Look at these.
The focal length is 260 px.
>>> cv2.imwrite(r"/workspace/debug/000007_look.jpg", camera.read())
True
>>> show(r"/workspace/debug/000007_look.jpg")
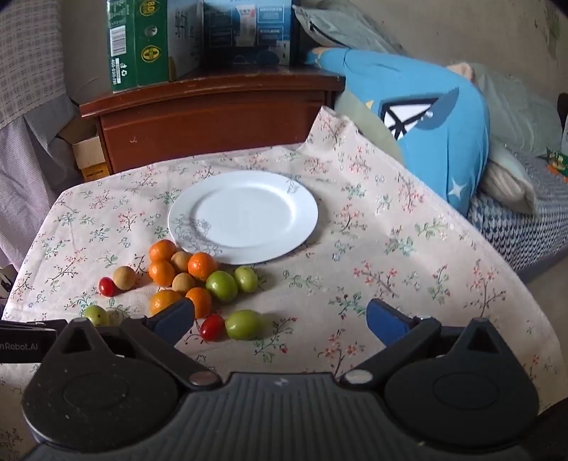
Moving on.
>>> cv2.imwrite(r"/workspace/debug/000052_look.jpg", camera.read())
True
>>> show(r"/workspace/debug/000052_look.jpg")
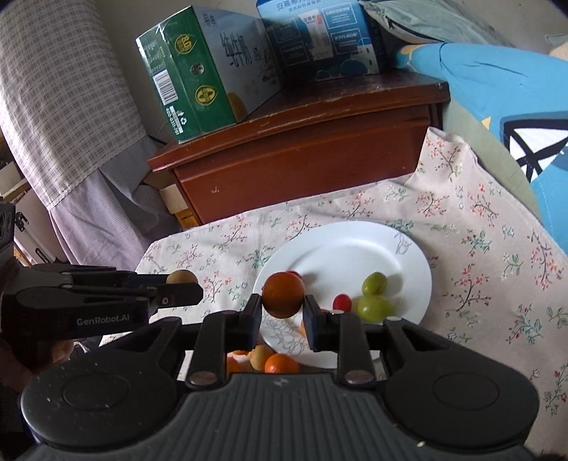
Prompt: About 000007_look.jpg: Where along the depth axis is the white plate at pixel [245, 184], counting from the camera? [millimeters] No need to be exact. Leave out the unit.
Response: 418

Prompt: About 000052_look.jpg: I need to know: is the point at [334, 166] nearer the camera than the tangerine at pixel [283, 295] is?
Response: No

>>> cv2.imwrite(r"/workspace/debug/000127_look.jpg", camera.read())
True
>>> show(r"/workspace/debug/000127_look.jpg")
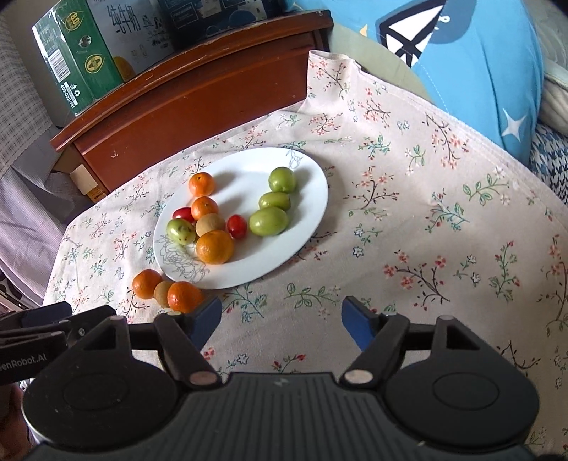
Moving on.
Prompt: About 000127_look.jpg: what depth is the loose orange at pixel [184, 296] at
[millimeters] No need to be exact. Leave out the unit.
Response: 206

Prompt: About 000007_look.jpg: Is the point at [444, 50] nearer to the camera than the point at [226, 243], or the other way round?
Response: point at [226, 243]

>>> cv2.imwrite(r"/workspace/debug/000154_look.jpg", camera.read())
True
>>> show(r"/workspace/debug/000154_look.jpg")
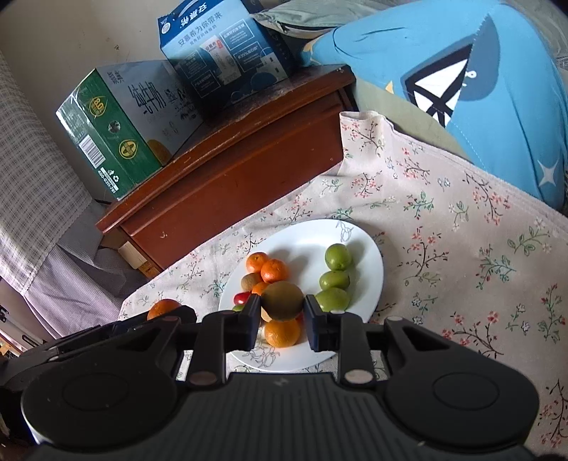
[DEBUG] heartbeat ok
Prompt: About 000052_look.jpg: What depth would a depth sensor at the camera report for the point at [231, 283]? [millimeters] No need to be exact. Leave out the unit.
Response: 358

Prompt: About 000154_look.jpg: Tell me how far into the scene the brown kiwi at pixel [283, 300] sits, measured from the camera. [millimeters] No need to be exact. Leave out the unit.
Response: 136

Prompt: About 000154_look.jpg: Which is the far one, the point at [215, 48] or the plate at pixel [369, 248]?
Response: point at [215, 48]

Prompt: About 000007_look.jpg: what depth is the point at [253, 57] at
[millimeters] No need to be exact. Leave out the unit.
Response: 549

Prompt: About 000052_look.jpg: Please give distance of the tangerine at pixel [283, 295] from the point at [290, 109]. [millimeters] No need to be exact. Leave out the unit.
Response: 285

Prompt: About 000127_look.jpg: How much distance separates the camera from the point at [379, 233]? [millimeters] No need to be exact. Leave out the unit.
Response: 220

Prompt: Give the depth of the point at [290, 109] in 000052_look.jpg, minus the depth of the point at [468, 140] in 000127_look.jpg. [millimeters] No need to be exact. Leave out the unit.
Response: 174

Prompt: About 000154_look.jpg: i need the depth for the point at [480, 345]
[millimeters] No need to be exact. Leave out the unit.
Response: 158

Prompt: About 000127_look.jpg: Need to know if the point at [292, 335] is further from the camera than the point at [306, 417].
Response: Yes

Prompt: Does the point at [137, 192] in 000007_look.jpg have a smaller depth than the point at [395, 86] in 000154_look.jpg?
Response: No

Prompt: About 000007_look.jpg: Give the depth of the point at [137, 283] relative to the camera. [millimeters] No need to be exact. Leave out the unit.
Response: 274

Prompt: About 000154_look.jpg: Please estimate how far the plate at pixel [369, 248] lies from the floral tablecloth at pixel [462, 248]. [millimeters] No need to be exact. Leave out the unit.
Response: 104

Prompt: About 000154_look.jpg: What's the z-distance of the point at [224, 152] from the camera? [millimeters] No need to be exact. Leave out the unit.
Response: 379

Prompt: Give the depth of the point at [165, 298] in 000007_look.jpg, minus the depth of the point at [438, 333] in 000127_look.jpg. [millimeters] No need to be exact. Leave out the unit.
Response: 159

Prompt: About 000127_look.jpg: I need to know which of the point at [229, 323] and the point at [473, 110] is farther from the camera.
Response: point at [229, 323]

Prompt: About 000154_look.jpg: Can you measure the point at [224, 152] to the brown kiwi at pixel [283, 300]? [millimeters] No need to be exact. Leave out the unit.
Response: 304

